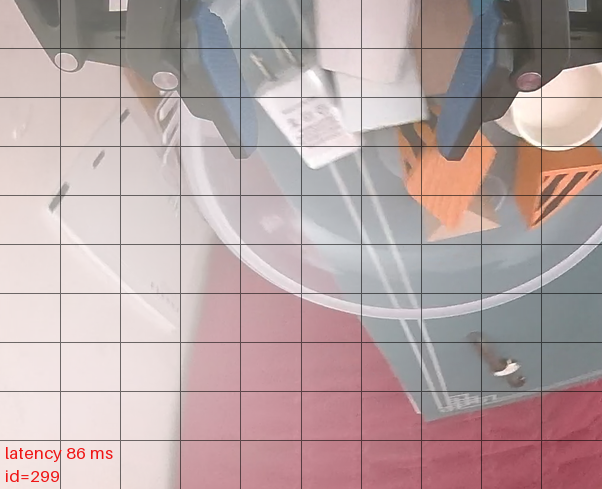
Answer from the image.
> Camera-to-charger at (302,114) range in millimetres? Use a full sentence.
The charger at (302,114) sits 141 mm from the camera.
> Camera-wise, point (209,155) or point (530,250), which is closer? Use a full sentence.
Between point (209,155) and point (530,250), the one closer to the camera is point (209,155).
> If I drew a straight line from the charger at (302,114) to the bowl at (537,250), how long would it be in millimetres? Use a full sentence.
The segment joining the charger at (302,114) and the bowl at (537,250) has a length of 160 mm.
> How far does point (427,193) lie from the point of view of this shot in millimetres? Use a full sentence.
In this image, the depth of point (427,193) is roughly 129 mm.
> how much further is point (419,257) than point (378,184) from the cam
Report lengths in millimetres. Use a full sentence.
Taking point (378,184) as the reference, point (419,257) is farther away by 37 mm.
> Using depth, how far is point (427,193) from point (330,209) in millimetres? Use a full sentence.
The distance from point (427,193) to point (330,209) is 85 mm.
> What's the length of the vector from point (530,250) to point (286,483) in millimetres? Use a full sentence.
Going straight from point (530,250) to point (286,483) covers 551 mm.
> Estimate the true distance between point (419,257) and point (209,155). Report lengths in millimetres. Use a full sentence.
The direct distance between point (419,257) and point (209,155) works out to 147 mm.
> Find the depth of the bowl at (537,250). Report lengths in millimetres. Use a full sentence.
The distance between the lens and the bowl at (537,250) is 188 mm.
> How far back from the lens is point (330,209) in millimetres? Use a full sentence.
The z-distance from the camera to point (330,209) is 209 mm.
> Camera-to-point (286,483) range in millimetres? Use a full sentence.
In camera coordinates, point (286,483) has a depth of 526 mm.
